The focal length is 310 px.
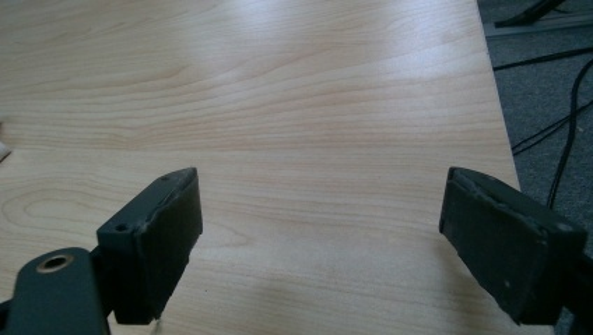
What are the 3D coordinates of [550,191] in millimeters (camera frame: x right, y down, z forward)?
(635, 62, 753)

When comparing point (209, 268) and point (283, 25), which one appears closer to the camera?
point (209, 268)

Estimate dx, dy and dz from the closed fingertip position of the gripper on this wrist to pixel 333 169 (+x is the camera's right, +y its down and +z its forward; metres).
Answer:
(0.008, -0.005, 0.028)

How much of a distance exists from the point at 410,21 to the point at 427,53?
37 mm

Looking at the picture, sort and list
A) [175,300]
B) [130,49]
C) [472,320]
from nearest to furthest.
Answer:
[472,320]
[175,300]
[130,49]

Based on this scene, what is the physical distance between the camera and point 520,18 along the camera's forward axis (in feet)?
3.614

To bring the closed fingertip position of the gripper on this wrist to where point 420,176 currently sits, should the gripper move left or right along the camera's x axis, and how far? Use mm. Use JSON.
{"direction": "right", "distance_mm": 43}

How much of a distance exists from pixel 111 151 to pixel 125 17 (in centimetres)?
23.3

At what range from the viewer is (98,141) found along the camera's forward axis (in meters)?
0.204

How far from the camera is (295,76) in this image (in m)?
0.190

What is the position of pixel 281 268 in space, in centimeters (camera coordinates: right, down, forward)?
(-0.6, 4.0, 11.8)

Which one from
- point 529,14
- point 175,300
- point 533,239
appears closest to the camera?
point 533,239

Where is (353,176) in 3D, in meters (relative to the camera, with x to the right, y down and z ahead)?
(0.025, 0.004, 0.135)

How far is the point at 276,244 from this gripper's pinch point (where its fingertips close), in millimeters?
33

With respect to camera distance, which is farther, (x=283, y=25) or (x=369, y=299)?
(x=283, y=25)

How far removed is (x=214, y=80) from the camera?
0.695 ft

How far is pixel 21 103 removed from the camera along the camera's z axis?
0.273 metres

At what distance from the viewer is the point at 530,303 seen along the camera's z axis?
0.208 ft

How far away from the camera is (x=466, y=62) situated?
6.25 inches

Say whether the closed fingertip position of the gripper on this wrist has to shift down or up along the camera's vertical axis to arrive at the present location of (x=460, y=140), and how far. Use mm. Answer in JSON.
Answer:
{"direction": "up", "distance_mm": 18}

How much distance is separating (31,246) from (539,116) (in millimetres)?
1135

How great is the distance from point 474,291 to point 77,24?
480 millimetres

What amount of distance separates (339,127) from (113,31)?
0.303 m

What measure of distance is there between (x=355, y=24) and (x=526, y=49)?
3.842ft

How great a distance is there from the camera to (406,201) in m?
0.122

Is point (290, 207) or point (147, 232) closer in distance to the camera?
point (147, 232)

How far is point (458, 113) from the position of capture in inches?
5.53
